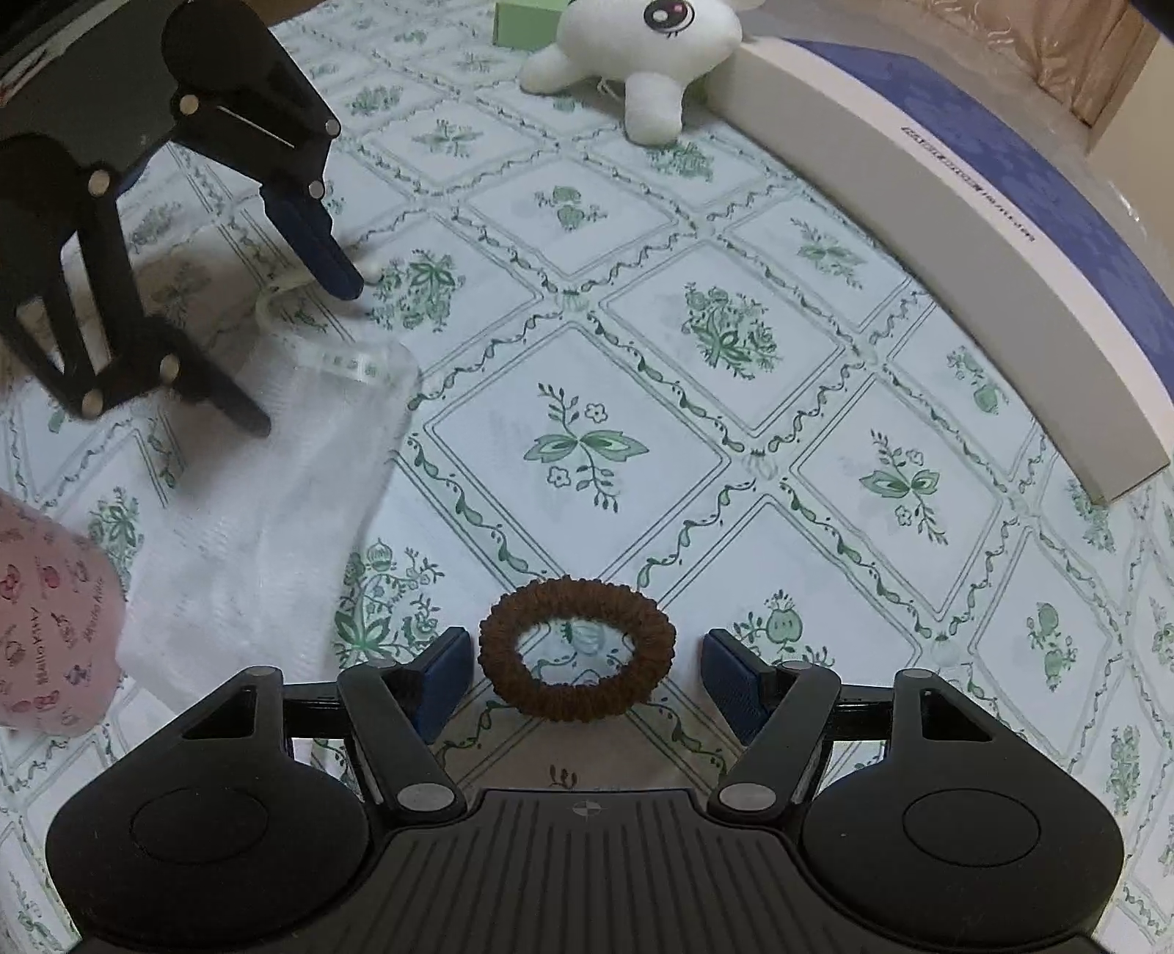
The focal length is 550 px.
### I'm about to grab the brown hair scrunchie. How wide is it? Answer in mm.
55 mm

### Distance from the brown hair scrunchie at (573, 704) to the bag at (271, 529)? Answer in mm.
116 mm

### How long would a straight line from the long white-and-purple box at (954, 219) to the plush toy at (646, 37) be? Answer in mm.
188 mm

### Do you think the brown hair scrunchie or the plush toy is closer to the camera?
the brown hair scrunchie

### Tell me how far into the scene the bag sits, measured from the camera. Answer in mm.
168 mm

